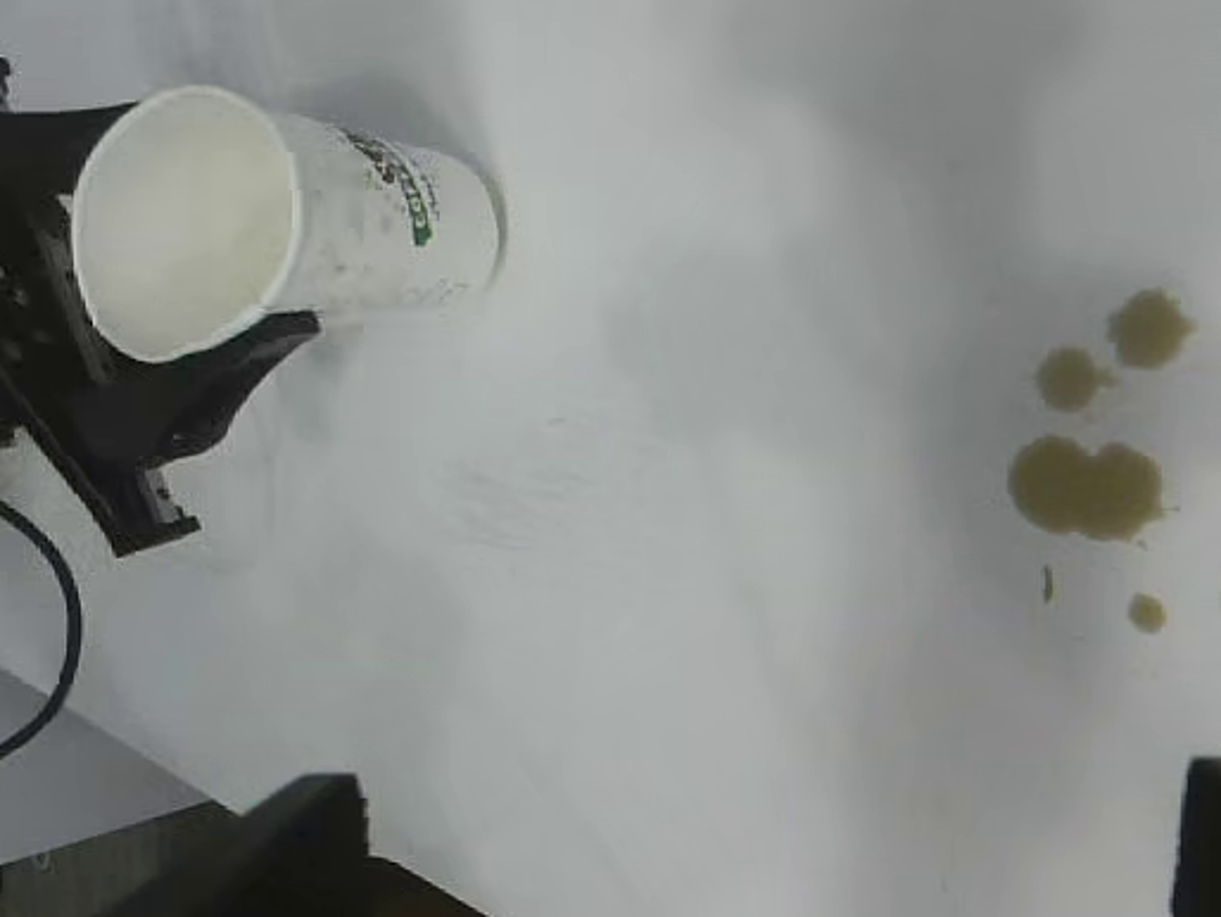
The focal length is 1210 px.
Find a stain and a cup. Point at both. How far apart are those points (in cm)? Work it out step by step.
Stain: at (1067, 488), depth ~ 33.0 cm
Cup: at (224, 212), depth ~ 35.7 cm
Gap across the image ~ 25.2 cm
Depth gap = 35.7 - 33.0 = 2.7 cm
Total distance = sqrt(gap across the image**2 + depth gap**2) = sqrt(25.2**2 + 2.7**2) = 25.3 cm
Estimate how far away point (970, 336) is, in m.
0.341
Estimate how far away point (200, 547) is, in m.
0.563
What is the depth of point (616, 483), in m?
0.421
